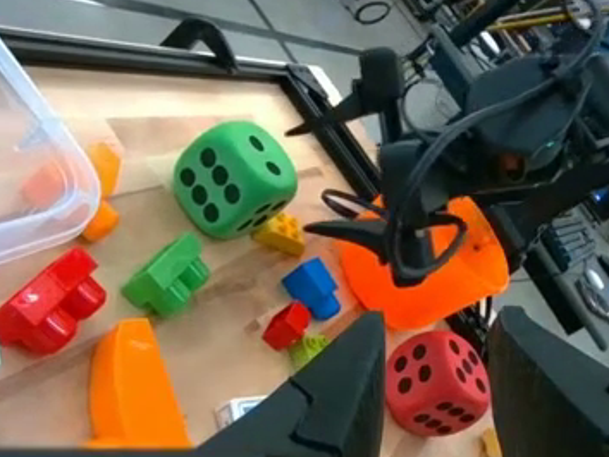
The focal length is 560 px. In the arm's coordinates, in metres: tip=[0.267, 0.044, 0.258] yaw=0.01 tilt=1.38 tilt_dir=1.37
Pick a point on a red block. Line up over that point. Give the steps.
Red block: pixel (33, 322)
Spot straight below the gripper: below the picture
Gap right in the picture ~ -0.039 m
Gap up in the picture ~ 0.137 m
Picture right, in the arm's axes = (cos(yaw), sin(yaw)) = (cos(0.01), sin(0.01)) = (1.000, 0.010)
Picture up, in the arm's axes = (-sin(yaw), cos(yaw)) = (-0.010, 1.000)
Move = gap right * picture right + gap up * picture up = -0.039 * (1.000, 0.010) + 0.137 * (-0.010, 1.000) = (-0.040, 0.137) m
Goal = tip + move = (0.267, 0.044) + (-0.040, 0.137) = (0.227, 0.181) m
Length of the move = sqrt((-0.040)**2 + 0.137**2) = 0.143 m
Lined up to begin with (within 0.02 m)? 0.143 >= 0.02, so no
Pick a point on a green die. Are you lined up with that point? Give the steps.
Green die: pixel (233, 170)
Spot straight below the gripper: below the picture
Gap right in the picture ~ 0.017 m
Gap up in the picture ~ 0.331 m
Picture right, in the arm's axes = (cos(yaw), sin(yaw)) = (cos(0.01), sin(0.01)) = (1.000, 0.010)
Picture up, in the arm's axes = (-sin(yaw), cos(yaw)) = (-0.010, 1.000)
Move = gap right * picture right + gap up * picture up = 0.017 * (1.000, 0.010) + 0.331 * (-0.010, 1.000) = (0.014, 0.331) m
Goal = tip + move = (0.267, 0.044) + (0.014, 0.331) = (0.281, 0.375) m
Length of the move = sqrt(0.014**2 + 0.331**2) = 0.331 m
Lined up (within 0.02 m)? 0.331 >= 0.02, so no
